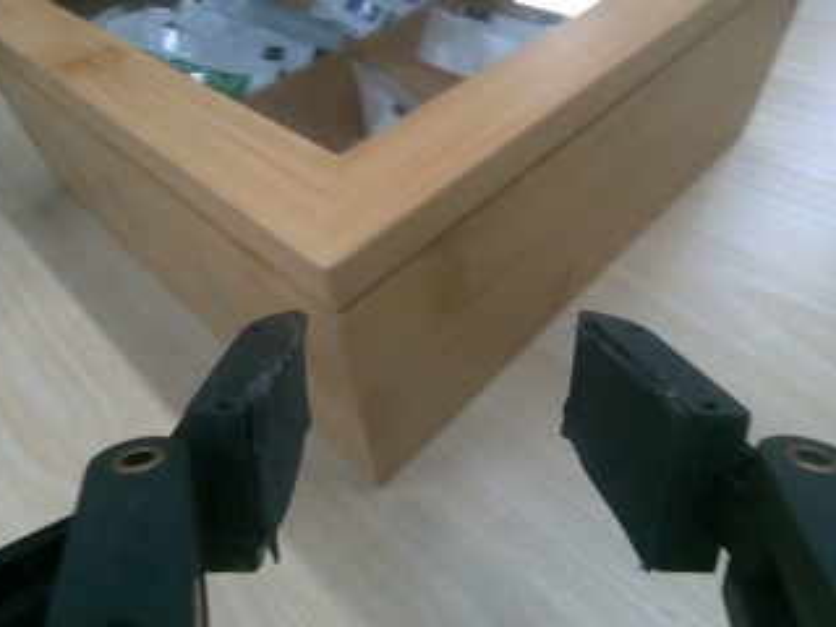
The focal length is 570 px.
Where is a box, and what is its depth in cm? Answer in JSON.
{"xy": [429, 231], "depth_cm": 11.2}
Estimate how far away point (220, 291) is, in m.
0.159
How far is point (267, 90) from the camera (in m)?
0.162
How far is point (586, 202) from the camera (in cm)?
16.2
